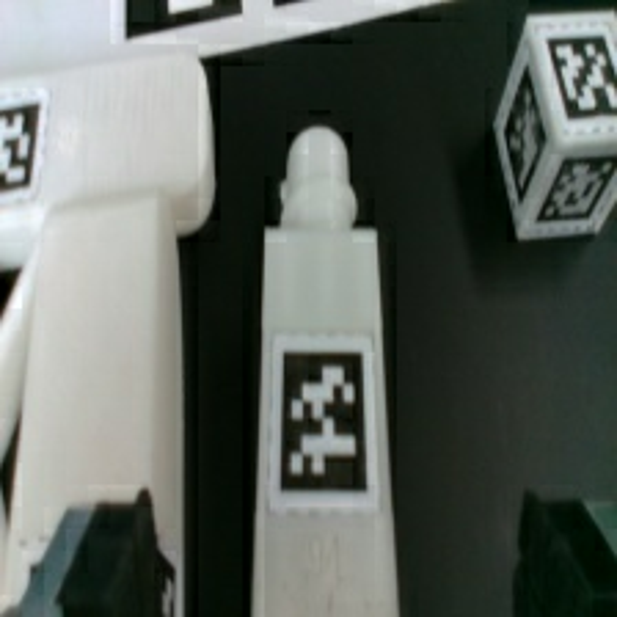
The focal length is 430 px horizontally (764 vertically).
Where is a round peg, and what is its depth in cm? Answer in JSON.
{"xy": [320, 172], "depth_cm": 12.8}
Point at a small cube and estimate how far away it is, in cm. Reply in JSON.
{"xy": [566, 125], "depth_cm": 13.0}
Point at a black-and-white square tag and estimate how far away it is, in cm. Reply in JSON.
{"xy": [326, 420], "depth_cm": 10.1}
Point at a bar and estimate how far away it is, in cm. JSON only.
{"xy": [326, 331], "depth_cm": 10.8}
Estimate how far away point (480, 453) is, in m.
0.133
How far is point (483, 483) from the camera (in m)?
0.130
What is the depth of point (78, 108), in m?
0.140
